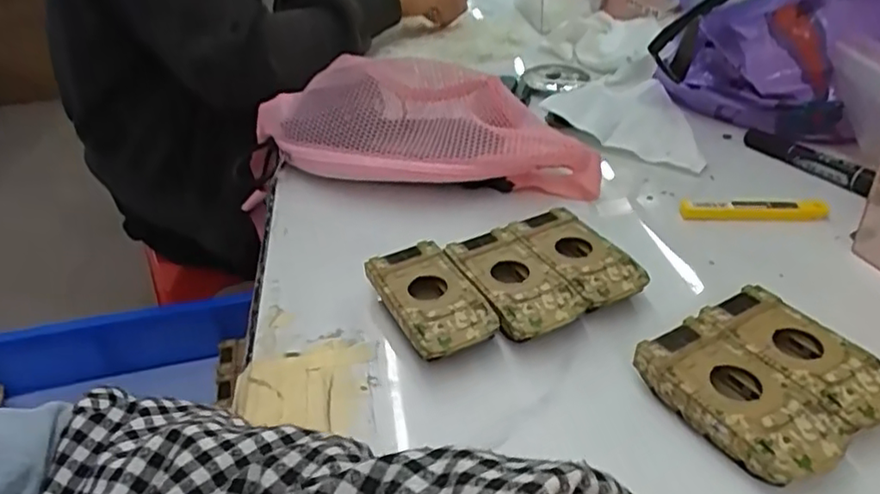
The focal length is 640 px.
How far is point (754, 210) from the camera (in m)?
0.477
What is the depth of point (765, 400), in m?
0.308
